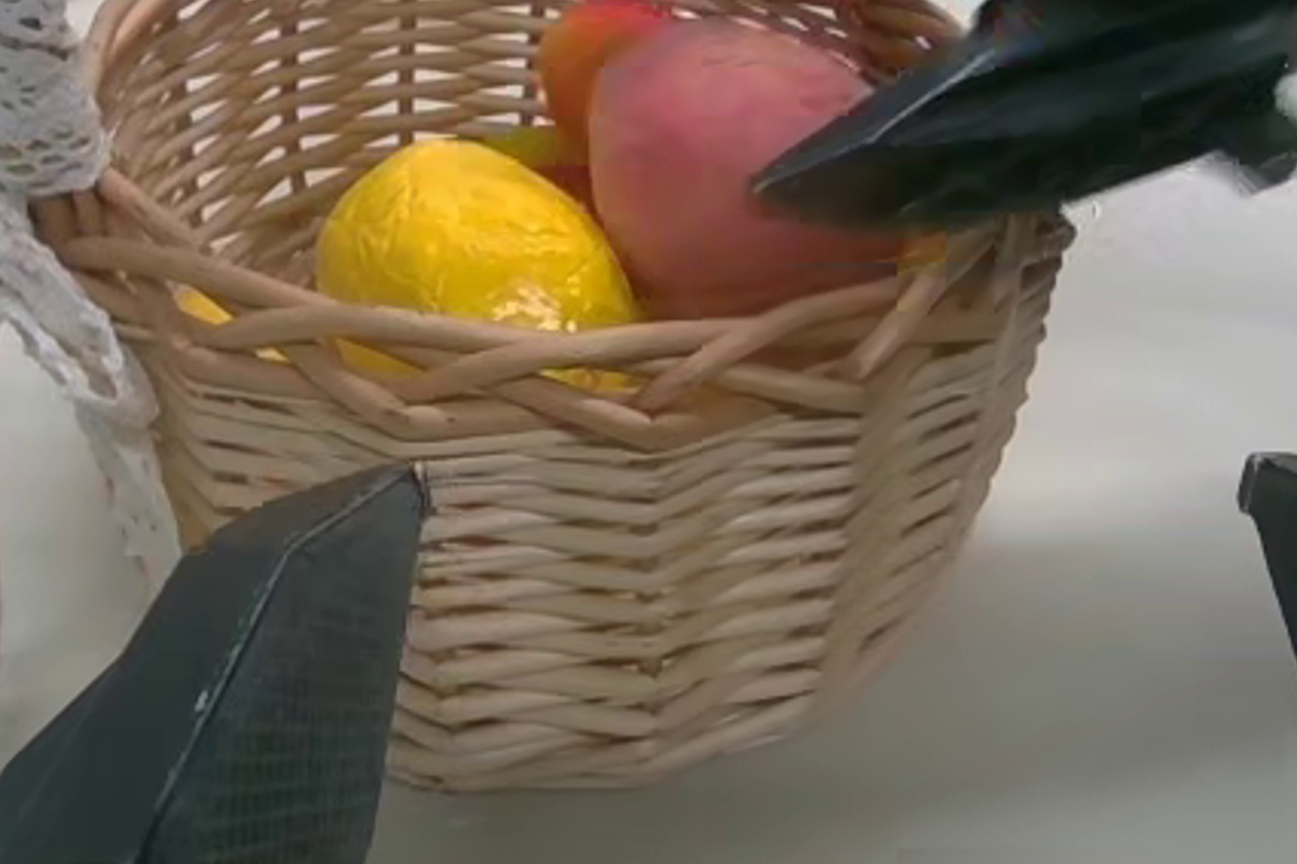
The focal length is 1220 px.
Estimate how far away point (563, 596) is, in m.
0.194
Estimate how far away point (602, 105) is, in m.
0.252
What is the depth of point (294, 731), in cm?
7.1
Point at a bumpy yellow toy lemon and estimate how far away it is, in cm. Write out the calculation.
Pixel: (468, 248)
Opposite edges: (334, 210), (612, 252)
Size in the image = √((612 − 334)² + (252 − 210)²) = 281 px
Real size ≈ 5.4 cm
Depth = focal length × real size ÷ size in the image = 1220 × 5.4 ÷ 281 = 23.4 cm
